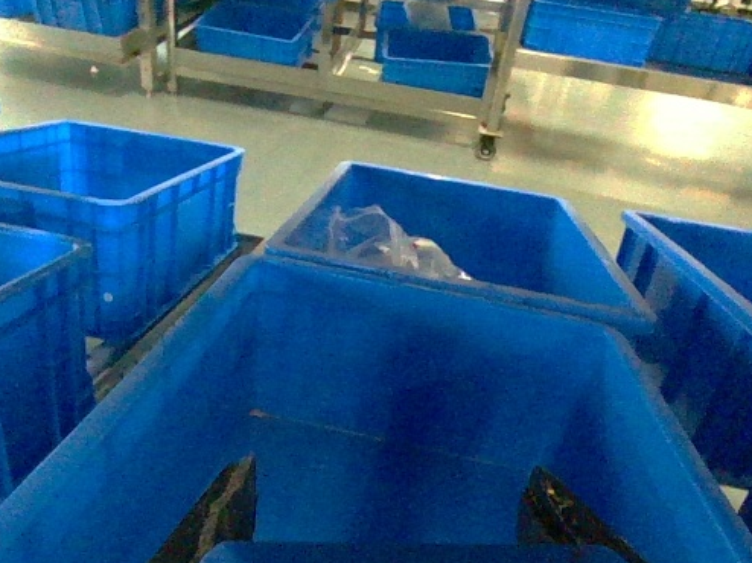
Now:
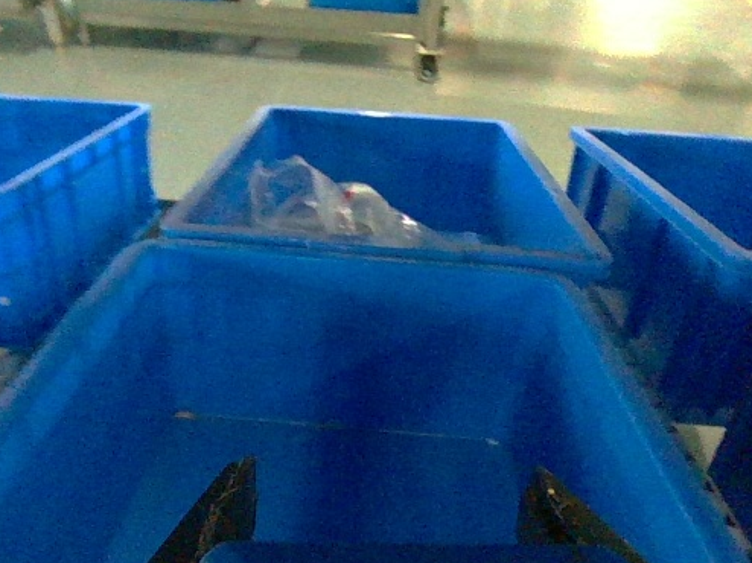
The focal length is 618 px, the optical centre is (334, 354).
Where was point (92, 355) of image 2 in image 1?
[209, 337]
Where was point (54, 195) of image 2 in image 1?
[162, 213]
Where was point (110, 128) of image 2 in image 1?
[212, 163]
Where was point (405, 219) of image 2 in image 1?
[462, 274]
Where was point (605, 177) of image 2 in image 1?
[652, 256]
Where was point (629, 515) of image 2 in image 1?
[658, 519]
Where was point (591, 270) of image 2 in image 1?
[636, 325]
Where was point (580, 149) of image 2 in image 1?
[630, 230]
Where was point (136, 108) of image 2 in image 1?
[232, 150]
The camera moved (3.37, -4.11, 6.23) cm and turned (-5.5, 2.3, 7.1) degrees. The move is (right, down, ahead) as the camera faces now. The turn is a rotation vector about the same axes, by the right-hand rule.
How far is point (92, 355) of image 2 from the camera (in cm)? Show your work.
Match in image 1: (209, 337)
Lens distortion: small
Without the rotation = (209, 337) rotated by (5.5, -2.3, -7.1) degrees = (177, 294)
Parallax in x = 177 - 92 = 85 px
Pixels from centre = 177 - 334 = -157 px
Depth = (focal length · move right - pixels from centre · move ahead) / parallax = (618 · 3.37 - (-157) · 6.23) / 85 = (2082.66 - (-978.11)) / 85 = 3060.77 / 85 = 36.0 cm
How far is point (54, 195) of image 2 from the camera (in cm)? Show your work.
Match in image 1: (162, 213)
Lens distortion: small
Without the rotation = (162, 213) rotated by (5.5, -2.3, -7.1) degrees = (110, 172)
Parallax in x = 110 - 54 = 56 px
Pixels from centre = 110 - 334 = -224 px
Depth = (focal length · move right - pixels from centre · move ahead) / parallax = (618 · 3.37 - (-224) · 6.23) / 56 = (2082.66 - (-1395.52)) / 56 = 3478.18 / 56 = 62.1 cm
